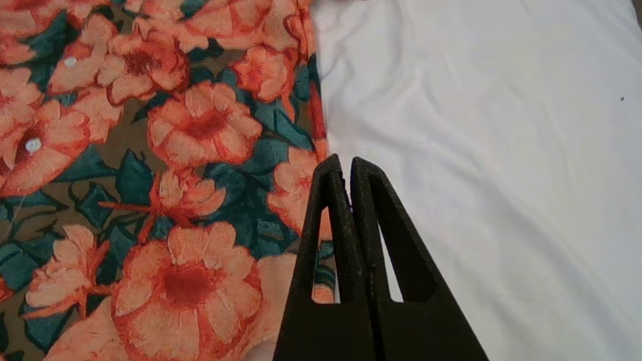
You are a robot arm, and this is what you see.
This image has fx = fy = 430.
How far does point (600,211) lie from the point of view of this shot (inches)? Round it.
~13 in
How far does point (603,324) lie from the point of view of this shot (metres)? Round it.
~0.28 m
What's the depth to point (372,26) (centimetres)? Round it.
~42 cm
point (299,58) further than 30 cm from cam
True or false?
true
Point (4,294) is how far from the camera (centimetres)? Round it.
~29 cm
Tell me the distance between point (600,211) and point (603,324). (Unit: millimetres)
~86 mm
